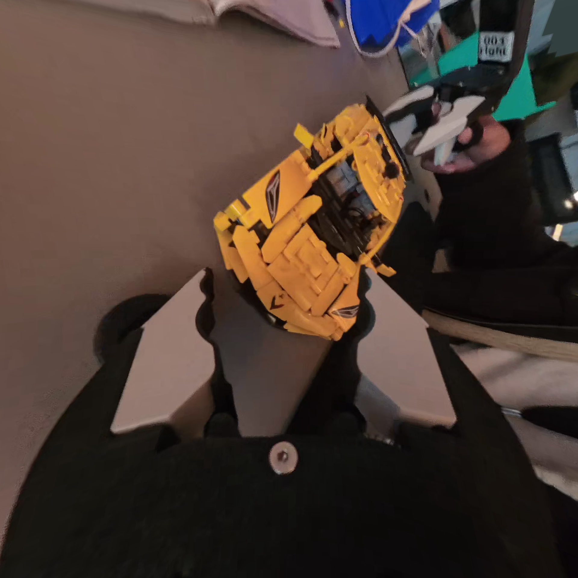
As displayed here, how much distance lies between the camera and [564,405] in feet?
0.848

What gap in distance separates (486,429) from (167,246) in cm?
15.6

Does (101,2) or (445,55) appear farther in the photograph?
(445,55)

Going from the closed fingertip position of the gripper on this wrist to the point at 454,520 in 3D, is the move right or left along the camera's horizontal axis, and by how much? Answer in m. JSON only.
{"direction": "right", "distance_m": 0.029}

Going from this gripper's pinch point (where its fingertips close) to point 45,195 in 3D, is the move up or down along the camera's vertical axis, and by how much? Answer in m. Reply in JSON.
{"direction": "up", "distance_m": 0.027}

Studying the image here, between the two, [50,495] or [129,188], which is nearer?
[50,495]

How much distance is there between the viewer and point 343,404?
0.647 ft

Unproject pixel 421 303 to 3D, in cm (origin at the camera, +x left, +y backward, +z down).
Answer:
(-18.9, -34.6, 2.1)

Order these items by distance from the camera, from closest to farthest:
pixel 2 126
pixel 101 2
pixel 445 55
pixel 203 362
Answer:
pixel 203 362
pixel 2 126
pixel 101 2
pixel 445 55

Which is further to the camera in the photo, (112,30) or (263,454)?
(112,30)

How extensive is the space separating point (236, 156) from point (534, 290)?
43.3cm

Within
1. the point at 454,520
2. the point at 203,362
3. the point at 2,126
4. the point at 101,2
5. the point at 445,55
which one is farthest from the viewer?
the point at 445,55

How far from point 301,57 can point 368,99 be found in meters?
0.097

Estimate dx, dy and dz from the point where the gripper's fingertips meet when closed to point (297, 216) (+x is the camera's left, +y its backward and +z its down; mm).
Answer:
(-5, -4, -33)

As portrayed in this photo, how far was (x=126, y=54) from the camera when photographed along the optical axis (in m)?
0.143

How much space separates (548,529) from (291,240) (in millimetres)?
139

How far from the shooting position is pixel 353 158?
0.616 feet

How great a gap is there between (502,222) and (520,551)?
49.4cm

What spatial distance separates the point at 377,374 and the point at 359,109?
28.2 cm

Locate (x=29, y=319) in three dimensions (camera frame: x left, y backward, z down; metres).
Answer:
(0.106, -0.099, 0.012)

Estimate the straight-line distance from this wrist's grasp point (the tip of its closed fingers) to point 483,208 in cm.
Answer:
42.0

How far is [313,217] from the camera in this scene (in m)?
0.168

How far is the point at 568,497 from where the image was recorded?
0.179 metres

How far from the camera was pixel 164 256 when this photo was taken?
0.140 m

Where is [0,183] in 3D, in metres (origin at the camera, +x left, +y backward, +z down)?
(0.118, -0.099, -0.043)

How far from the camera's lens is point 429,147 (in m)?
0.271

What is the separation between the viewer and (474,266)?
0.458 meters
